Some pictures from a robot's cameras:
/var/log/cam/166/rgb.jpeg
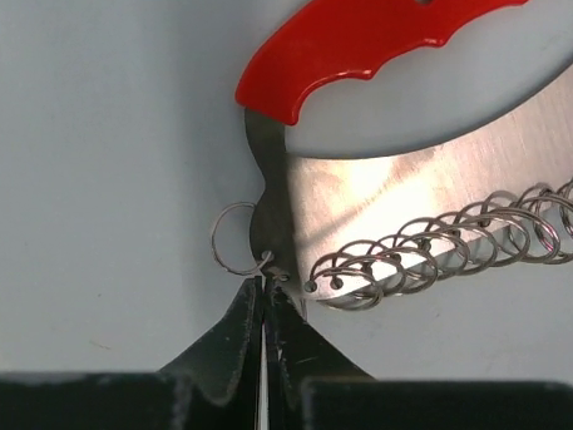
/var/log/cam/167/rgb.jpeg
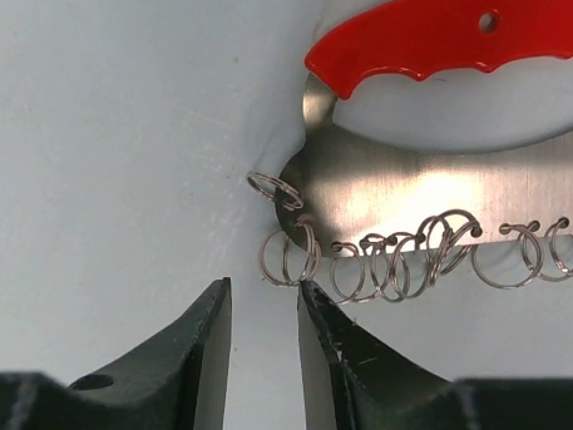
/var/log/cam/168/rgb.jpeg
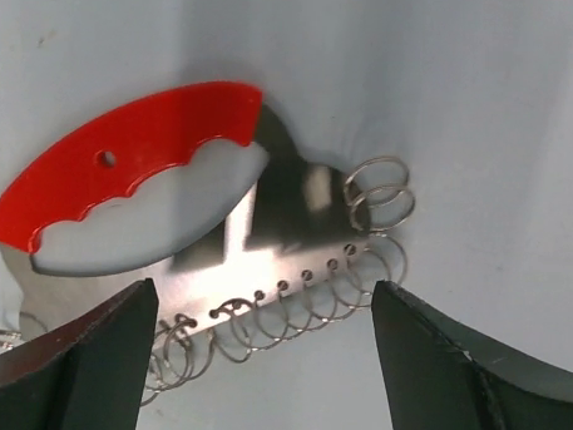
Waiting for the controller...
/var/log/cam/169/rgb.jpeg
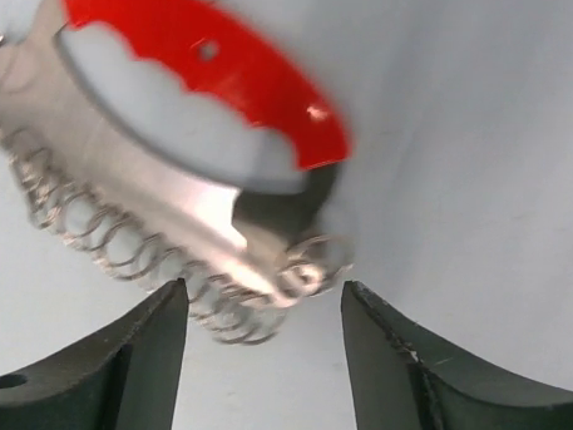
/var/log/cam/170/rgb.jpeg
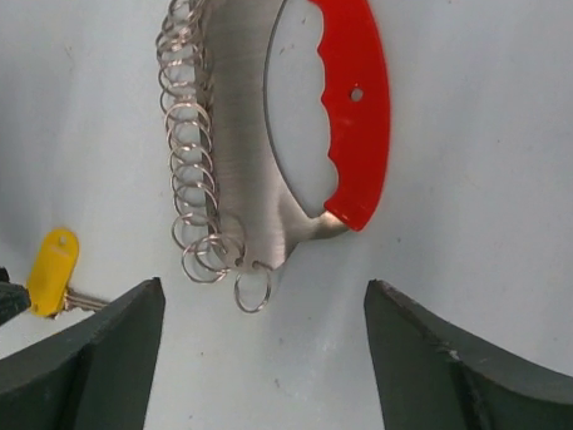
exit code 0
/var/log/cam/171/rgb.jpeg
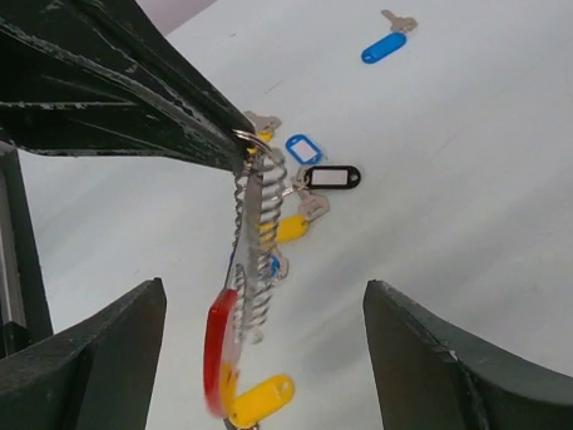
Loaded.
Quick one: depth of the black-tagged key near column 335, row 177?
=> Somewhere near 41.9cm.
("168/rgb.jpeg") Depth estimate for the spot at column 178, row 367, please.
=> It's about 20.1cm away.
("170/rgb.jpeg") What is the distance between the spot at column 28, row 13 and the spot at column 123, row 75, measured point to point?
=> About 7.1cm.
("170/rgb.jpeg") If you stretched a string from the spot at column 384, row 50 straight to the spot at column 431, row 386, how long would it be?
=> About 16.4cm.
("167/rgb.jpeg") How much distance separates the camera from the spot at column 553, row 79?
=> 16.8cm, roughly.
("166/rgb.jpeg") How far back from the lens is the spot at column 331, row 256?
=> The depth is 16.2cm.
